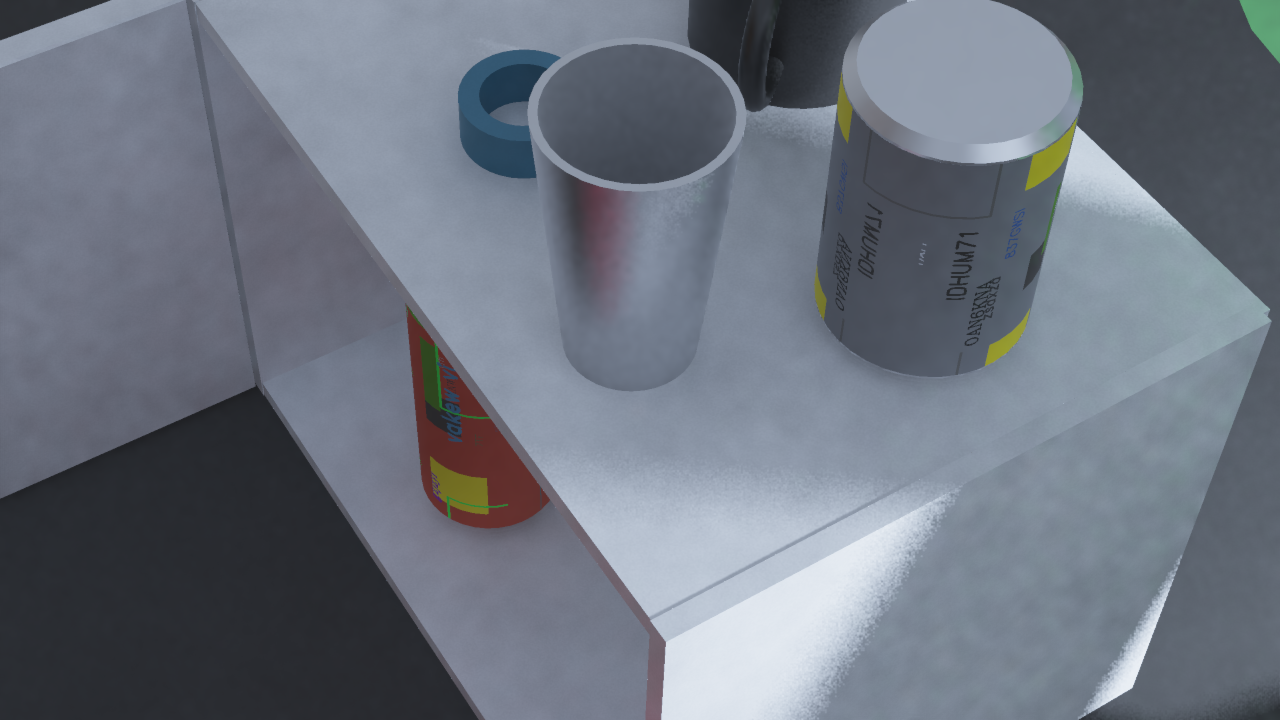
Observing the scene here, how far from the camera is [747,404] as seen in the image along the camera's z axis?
0.73 m

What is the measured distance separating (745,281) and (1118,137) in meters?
0.46

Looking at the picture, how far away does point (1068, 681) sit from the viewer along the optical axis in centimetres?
89.2

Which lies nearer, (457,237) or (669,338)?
(669,338)

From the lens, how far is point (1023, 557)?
0.78m

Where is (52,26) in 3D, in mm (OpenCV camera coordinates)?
(-223, -127, 834)

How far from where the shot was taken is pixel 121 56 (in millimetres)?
848

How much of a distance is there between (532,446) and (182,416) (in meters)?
0.35

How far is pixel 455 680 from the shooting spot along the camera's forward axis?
0.93 meters

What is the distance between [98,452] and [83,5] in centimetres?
31.4

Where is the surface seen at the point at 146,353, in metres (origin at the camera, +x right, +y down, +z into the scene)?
(-0.219, -0.003, 0.974)

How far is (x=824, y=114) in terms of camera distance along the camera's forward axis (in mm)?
813

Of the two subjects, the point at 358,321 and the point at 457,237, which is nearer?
the point at 457,237

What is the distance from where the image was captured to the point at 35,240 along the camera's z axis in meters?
0.89

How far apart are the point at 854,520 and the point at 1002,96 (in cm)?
14.1

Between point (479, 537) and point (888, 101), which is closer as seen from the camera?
point (888, 101)

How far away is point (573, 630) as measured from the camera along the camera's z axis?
943 mm

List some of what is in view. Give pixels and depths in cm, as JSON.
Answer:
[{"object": "cup", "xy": [634, 233], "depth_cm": 65.6}]
